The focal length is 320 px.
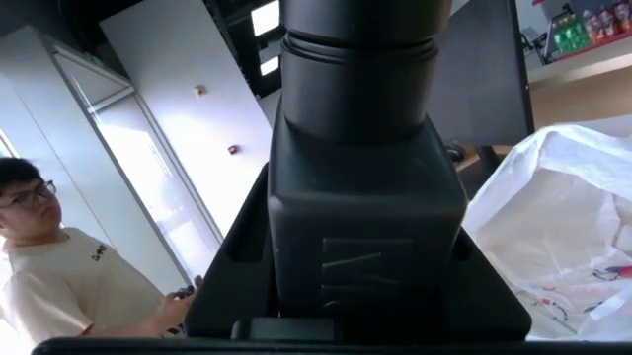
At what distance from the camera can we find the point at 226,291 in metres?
0.070

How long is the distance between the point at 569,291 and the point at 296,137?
392 millimetres

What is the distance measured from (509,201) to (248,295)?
47.3 cm

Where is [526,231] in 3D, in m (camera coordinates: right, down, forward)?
(0.295, 0.074, 0.443)

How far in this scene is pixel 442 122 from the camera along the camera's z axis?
79.1 cm

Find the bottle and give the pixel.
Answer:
[570, 36]

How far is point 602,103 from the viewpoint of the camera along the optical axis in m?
0.623

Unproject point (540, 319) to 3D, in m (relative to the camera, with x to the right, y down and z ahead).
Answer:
(0.224, 0.140, 0.316)

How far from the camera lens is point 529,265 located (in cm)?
39.3

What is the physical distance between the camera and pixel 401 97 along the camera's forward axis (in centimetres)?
6.1

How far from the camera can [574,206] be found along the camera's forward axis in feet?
1.383

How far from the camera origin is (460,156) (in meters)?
1.004

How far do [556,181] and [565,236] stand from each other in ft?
0.233

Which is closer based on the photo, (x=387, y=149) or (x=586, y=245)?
(x=387, y=149)

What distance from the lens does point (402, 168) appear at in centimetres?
6.2

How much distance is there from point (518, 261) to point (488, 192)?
9.7 centimetres

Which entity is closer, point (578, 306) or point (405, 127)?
point (405, 127)

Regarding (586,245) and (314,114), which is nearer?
(314,114)
